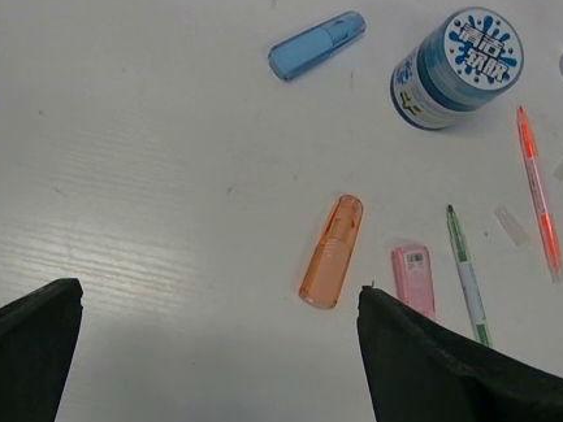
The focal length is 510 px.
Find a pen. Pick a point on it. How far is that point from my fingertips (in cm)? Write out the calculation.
Where the fingertips would meet: at (215, 295), depth ≈ 14.9 cm
Pen: at (527, 139), depth ≈ 41.4 cm
Forward = object depth - fingertip depth = 41.4 - 14.9 = 26.5 cm
Right of the fingertips ≈ 24.4 cm
Down from the fingertips ≈ -9.8 cm
Distance = √(forward² + right² + down²) = √(26.5² + 24.4² + (-9.8)²) = 37.3 cm
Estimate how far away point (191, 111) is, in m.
0.37
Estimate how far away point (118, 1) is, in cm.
37.2
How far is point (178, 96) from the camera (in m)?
0.37
